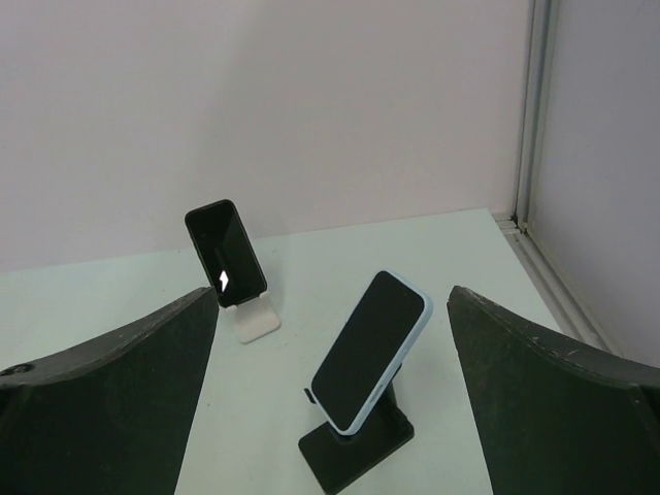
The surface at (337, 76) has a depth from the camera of 645 millimetres.
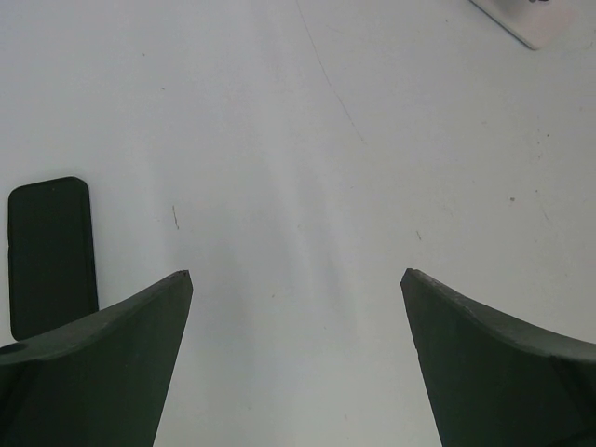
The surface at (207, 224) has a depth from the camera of 360 millimetres.
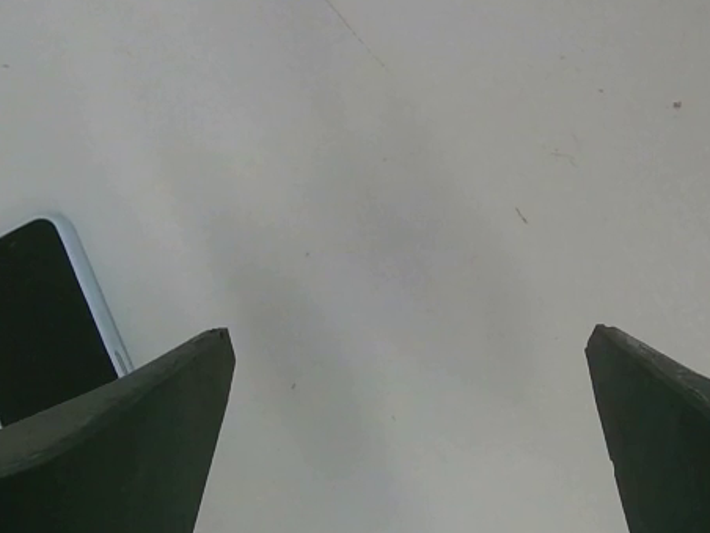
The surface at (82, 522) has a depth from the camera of 88 millimetres.
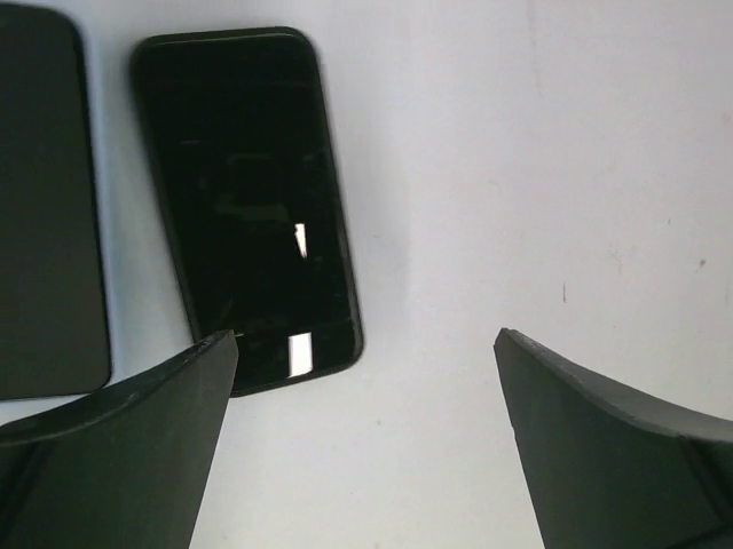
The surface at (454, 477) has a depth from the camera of 259 millimetres.
